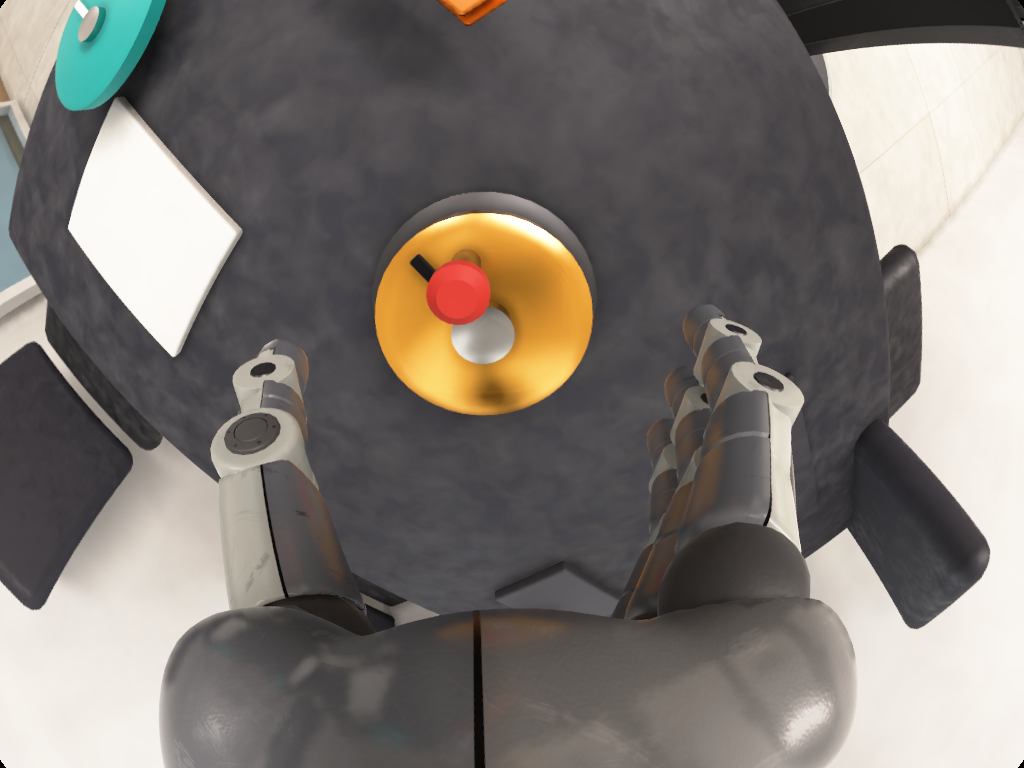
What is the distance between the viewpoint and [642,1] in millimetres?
182

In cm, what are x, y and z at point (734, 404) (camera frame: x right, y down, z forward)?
(5.2, 0.5, 8.0)

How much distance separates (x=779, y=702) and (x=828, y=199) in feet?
1.457

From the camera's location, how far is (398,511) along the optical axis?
1.478ft

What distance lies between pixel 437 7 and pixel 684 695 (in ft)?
1.174

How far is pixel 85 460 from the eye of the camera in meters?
0.460

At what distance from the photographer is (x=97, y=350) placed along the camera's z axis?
30.0 centimetres

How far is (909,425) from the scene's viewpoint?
77.0 cm

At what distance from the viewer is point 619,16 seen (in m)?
0.192

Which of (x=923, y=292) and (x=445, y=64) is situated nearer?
(x=445, y=64)

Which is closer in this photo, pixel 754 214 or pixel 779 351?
pixel 754 214

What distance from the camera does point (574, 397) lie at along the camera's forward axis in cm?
37.3

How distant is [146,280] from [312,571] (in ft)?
1.374

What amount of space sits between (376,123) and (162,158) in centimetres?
22.0

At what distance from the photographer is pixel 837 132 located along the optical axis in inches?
8.89

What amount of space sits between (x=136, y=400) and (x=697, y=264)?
69.5 centimetres

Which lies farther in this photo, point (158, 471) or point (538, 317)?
point (158, 471)

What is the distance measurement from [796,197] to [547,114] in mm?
251

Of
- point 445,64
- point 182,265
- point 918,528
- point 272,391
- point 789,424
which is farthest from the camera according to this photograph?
point 918,528

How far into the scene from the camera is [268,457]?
8.4 cm

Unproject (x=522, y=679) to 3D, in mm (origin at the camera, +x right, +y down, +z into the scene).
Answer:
(1, 24, 24)

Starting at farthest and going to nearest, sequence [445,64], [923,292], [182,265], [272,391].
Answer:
[923,292] → [182,265] → [445,64] → [272,391]

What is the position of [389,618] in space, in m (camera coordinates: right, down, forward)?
(-0.352, 0.674, 0.921)
